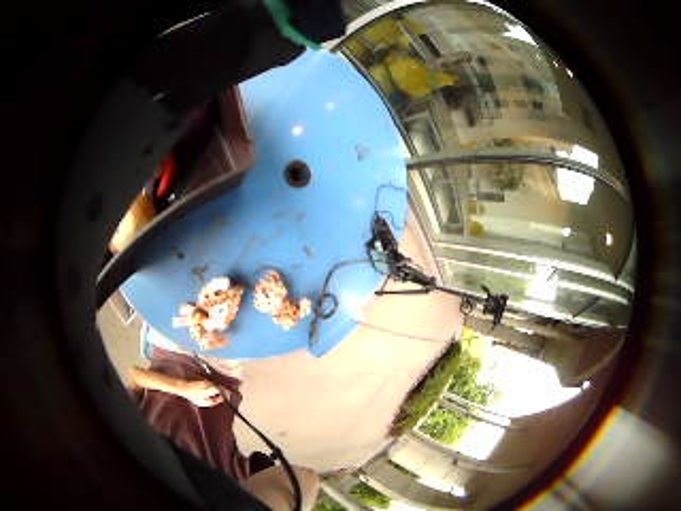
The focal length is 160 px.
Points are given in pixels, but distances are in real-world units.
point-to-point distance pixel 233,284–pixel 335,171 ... 0.395 m.
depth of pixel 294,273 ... 0.406 m.
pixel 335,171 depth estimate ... 0.432 m.
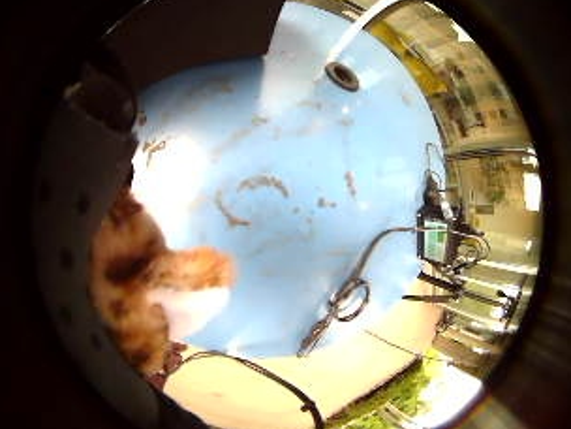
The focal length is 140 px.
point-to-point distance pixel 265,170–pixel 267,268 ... 0.118 m.
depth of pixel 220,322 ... 0.159 m.
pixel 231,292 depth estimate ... 0.160 m.
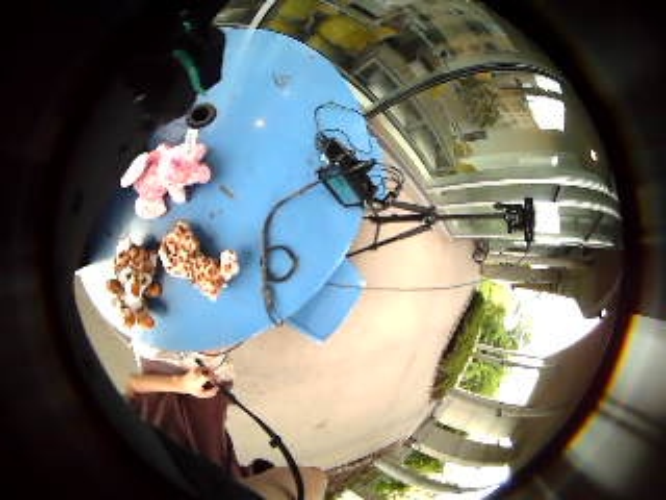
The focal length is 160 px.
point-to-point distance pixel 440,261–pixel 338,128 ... 2.369 m.
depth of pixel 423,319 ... 1.860 m.
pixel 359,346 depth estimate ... 1.314 m.
